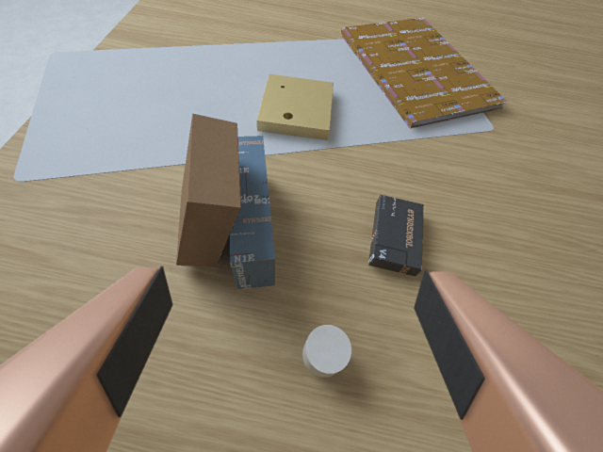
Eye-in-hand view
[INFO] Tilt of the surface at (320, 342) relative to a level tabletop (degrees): 0°
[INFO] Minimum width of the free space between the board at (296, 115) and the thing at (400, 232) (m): 0.095 m
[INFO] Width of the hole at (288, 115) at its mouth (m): 0.011 m
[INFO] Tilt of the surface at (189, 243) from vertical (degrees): 0°
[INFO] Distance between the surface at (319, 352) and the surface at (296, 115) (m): 0.251 m
